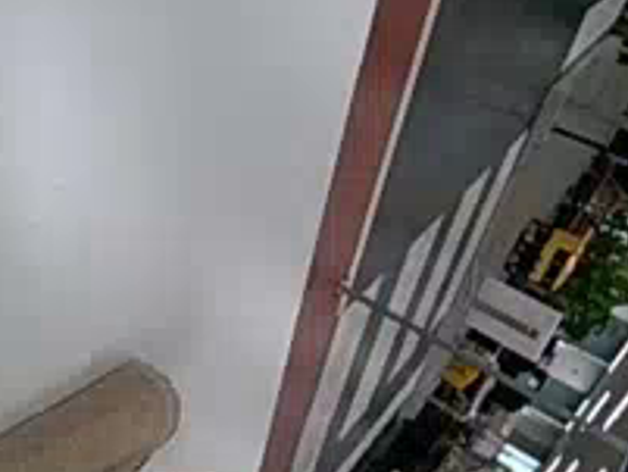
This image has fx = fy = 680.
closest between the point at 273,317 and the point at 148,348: The point at 148,348.
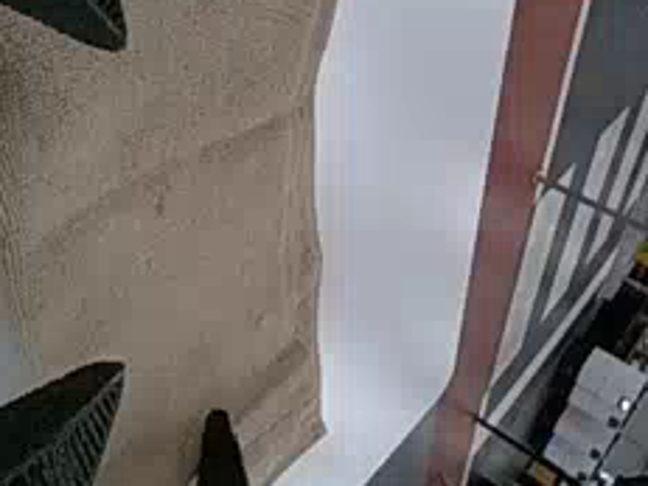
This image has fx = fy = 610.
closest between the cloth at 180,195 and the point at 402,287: The cloth at 180,195.
